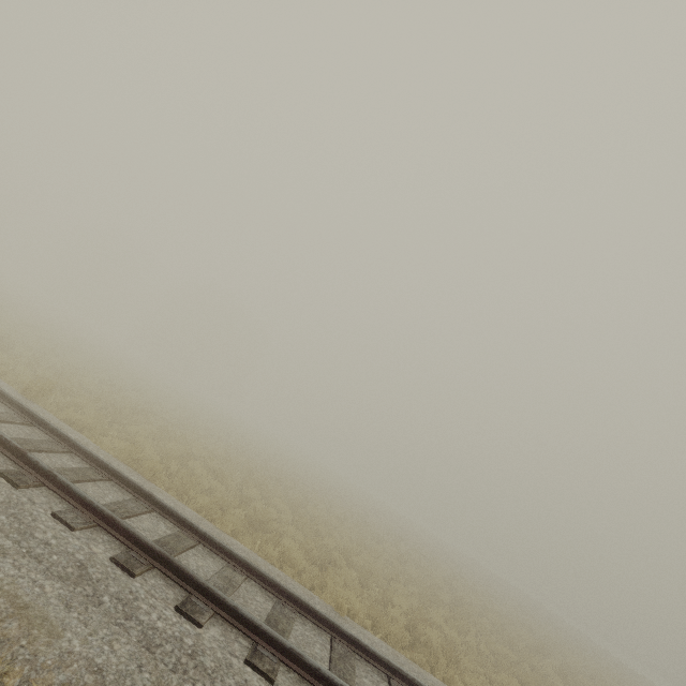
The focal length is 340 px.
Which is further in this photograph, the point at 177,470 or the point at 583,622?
the point at 583,622

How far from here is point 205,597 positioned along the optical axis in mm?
4734

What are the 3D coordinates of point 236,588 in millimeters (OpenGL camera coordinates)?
(-1705, -3933, -5484)

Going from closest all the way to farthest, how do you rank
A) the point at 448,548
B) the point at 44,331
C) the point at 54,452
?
the point at 54,452 < the point at 44,331 < the point at 448,548

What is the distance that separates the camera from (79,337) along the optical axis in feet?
104

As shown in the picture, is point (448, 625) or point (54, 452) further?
point (448, 625)

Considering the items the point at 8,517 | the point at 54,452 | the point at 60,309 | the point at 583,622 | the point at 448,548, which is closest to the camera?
the point at 8,517

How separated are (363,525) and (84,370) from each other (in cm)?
1742

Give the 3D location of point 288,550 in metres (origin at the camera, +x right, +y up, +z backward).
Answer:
(-1.42, -5.44, -8.99)

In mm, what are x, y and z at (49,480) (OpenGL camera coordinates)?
(-4514, -2121, -5281)

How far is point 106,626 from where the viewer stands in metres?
3.72

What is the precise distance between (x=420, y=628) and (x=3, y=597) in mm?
9570

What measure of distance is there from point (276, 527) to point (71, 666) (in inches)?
374

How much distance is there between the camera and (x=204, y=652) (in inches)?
156

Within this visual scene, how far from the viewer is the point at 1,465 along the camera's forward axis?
516 cm

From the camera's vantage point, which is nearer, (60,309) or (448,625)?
(448,625)

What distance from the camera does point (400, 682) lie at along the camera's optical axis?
556 cm

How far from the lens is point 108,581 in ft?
13.7

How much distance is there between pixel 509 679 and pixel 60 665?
1096 centimetres

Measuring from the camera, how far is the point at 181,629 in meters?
4.08
